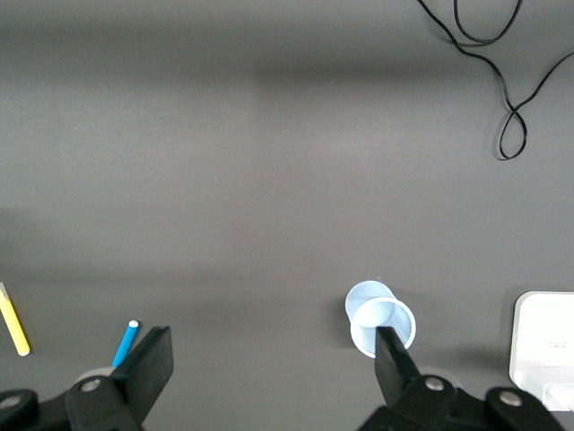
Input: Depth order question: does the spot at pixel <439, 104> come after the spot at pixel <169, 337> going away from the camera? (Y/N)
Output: Y
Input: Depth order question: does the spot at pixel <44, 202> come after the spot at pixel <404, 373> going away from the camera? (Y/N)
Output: Y
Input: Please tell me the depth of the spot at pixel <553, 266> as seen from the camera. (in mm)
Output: 562mm or so.
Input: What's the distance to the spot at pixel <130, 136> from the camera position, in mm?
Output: That's 556mm.
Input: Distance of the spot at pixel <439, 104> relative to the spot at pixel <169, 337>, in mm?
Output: About 530mm.
